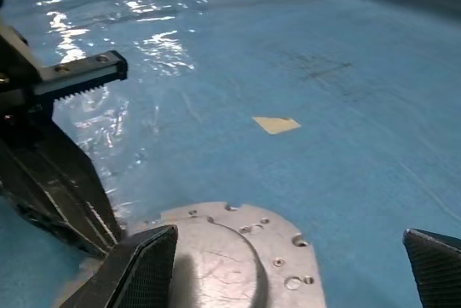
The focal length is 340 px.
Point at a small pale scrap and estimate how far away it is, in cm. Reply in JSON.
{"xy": [274, 125], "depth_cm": 26.6}
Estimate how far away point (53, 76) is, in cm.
14.4
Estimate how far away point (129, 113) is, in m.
0.289
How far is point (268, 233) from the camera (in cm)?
11.9
